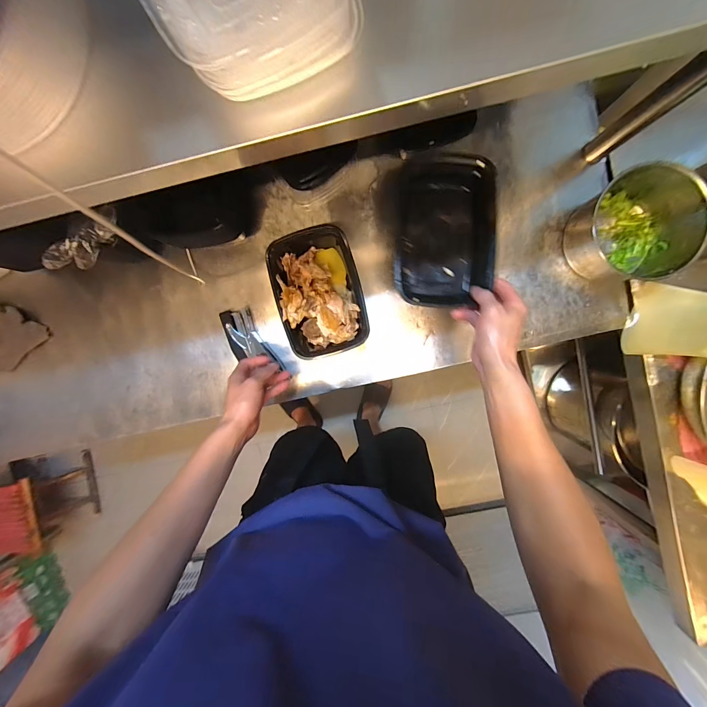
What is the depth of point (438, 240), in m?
0.439
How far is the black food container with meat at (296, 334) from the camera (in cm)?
56.1
